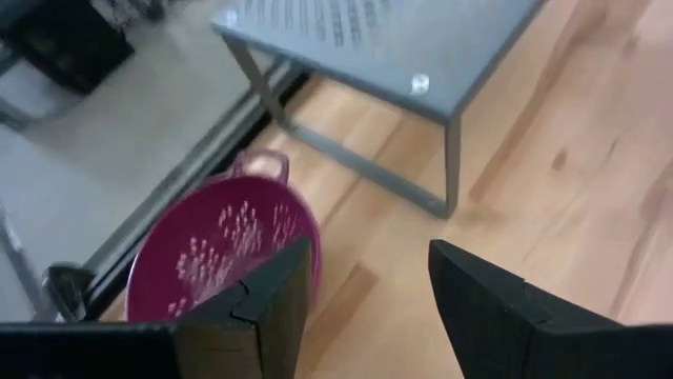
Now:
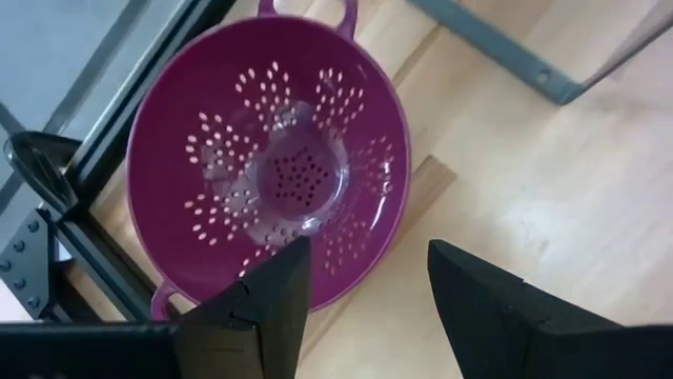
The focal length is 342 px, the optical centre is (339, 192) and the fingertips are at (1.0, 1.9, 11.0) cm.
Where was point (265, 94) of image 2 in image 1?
[239, 223]
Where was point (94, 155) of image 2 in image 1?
[103, 282]
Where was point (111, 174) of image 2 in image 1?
[116, 296]
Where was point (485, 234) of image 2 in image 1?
[406, 321]
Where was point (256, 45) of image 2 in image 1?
[230, 192]
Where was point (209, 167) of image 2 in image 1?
[193, 278]
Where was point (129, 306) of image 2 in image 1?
out of view
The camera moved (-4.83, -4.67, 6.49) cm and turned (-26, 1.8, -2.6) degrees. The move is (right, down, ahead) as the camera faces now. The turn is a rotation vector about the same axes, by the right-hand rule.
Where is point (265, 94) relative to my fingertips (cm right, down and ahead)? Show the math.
In image 1: (239, 223)
Lens distortion: small
Corrected for the turn = (239, 223) rotated by (26, -1.8, 2.6) degrees = (222, 56)
Shift in x = 222 − 265 = -43 px
Pixels from centre = 222 − 339 = -117 px
Depth = (focal length × move right − pixels from centre × move ahead) / shift = (342 × (-4.83) − (-117) × 6.49) / (-43) = (-1651.86 − (-759.33)) / (-43) = -892.53 / (-43) = 20.8 cm
Right of the camera = (x − centre x) × depth / focal length = (265 − 339) × 20.8 / 342 = -4.5 cm
Down from the camera = (y − centre y) × depth / focal length = (94 − 192) × 20.8 / 342 = -6.0 cm
Offset = (right, down, depth) − fingertips = (-4.5, -6.0, 20.8) − (1.0, 1.9, 11.0) = (-5.5, -7.9, 9.8) cm
Would the fingertips close on that exact spot? no
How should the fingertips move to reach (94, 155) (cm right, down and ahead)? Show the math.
In image 1: (103, 282)
Lens distortion: small
Corrected for the turn = (103, 282) rotated by (26, -1.8, 2.6) degrees = (88, 113)
Shift in y = 113 − 155 = -42 px
Pixels from centre = 113 − 192 = -79 px
Depth = (focal length × move down − pixels from centre × move ahead) / shift = (342 × (-4.67) − (-79) × 6.49) / (-42) = (-1597.14 − (-512.71)) / (-42) = -1084.43 / (-42) = 25.8 cm
Right of the camera ≈ -18.8 cm
Down from the camera ≈ -2.9 cm
Offset = (right, down, depth) − fingertips = (-18.8, -2.9, 25.8) − (1.0, 1.9, 11.0) = (-19.8, -4.8, 14.8) cm
Would the fingertips close on that exact spot? no
